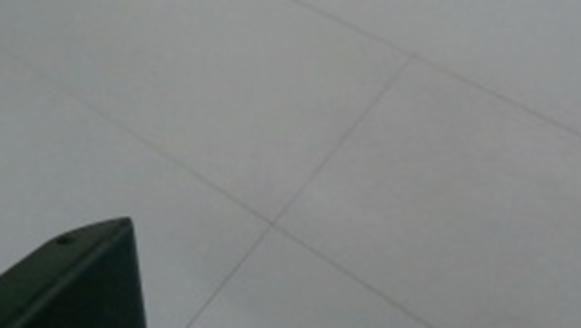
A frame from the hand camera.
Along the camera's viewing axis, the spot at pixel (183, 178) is 8.6 inches out.
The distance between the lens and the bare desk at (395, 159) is 8.1 inches.
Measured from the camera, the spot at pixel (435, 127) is 8.3 inches away.
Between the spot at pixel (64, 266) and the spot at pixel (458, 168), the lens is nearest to the spot at pixel (64, 266).
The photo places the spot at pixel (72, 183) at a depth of 8.9 inches.
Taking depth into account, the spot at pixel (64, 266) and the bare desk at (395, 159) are 5.8 inches apart.
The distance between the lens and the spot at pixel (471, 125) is 8.2 inches.
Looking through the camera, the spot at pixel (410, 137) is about 8.3 inches away.
